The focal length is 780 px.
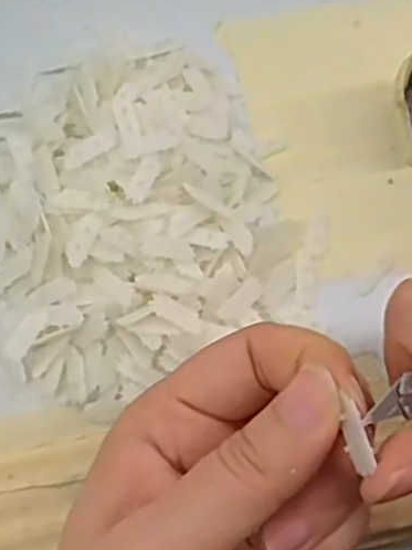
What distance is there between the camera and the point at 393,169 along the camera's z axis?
0.945 ft

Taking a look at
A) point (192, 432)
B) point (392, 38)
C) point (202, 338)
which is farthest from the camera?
point (392, 38)

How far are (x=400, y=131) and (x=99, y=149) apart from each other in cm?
11.1

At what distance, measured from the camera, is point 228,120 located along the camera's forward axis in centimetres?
28.8

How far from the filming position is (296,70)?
0.990ft

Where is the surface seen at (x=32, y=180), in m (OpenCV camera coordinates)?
(-0.061, -0.033, 0.279)

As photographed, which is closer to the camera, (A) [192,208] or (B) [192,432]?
(B) [192,432]

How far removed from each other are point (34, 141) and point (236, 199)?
75 mm

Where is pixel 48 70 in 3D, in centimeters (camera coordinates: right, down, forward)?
(-6.0, -7.8, 30.2)

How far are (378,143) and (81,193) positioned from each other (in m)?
0.11

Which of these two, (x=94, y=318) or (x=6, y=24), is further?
(x=6, y=24)

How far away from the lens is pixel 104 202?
10.65 inches

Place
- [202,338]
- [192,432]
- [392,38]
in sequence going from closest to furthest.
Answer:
1. [192,432]
2. [202,338]
3. [392,38]

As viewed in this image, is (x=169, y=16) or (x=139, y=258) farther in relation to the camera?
(x=169, y=16)

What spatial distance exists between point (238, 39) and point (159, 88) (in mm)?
42

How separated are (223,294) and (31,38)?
5.09 inches

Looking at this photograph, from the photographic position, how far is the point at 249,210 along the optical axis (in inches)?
10.92

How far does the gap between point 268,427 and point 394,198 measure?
135mm

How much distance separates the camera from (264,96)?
29.9 centimetres

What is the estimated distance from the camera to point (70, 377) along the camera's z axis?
0.27 metres

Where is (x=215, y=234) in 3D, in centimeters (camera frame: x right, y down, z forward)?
(0.3, -1.4, 27.1)

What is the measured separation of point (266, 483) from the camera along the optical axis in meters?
0.17

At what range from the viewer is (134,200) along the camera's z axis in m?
0.27
